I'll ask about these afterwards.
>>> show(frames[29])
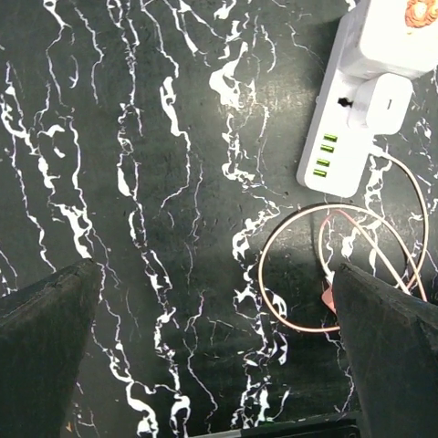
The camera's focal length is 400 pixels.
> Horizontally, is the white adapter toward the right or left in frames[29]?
right
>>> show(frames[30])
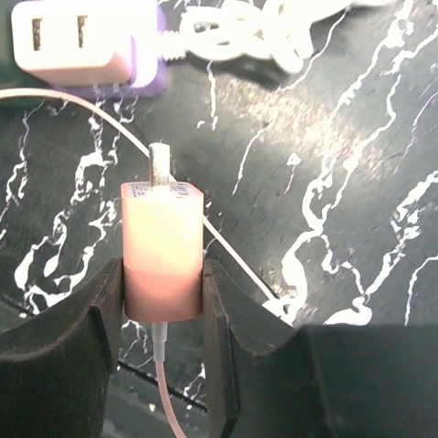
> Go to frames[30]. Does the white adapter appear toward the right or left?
left
